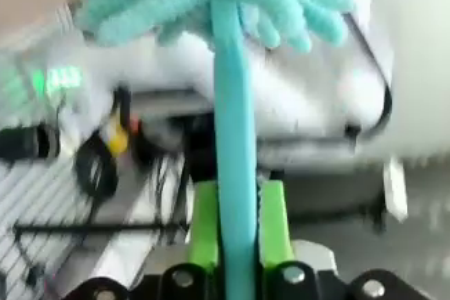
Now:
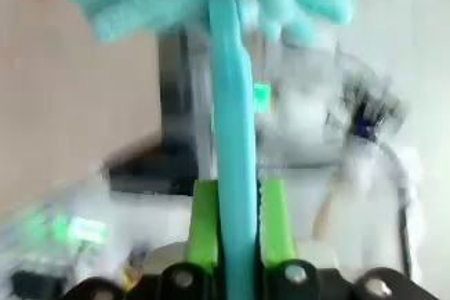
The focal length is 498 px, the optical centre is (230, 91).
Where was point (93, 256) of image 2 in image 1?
[75, 105]
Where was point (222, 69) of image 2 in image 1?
moved
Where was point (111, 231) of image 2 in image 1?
[87, 73]
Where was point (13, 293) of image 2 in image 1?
out of view
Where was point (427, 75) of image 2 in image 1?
out of view
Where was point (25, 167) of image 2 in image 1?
out of view
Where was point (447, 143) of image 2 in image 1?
out of view
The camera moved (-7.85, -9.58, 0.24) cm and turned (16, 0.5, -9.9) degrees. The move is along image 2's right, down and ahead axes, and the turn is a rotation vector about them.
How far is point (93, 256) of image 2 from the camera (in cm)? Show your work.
In image 1: (75, 105)
Lens distortion: too large to triangulate
Depth ≈ 103.1 cm
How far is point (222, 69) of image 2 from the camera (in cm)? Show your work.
In image 1: it moved, so can't triangulate
Depth ≈ 12.8 cm
